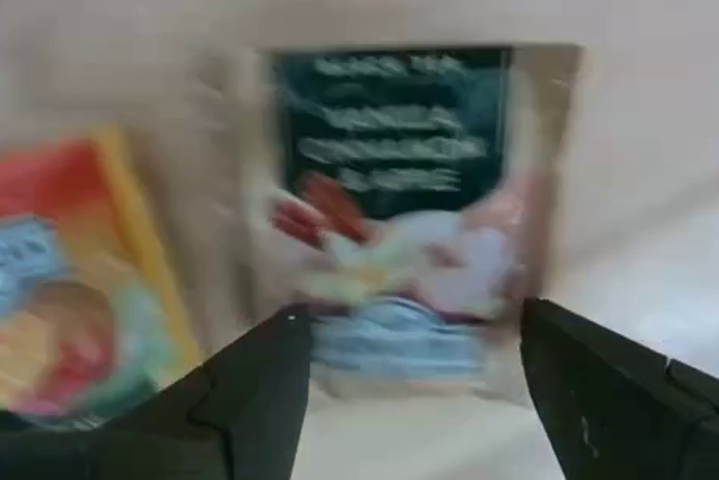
1. tell me up or down in the wrist image to point at the dark-topped sachet located at (400, 221)
Answer in a sentence.
To face the dark-topped sachet located at (400, 221) head-on, the arm should shift in its camera frame up.
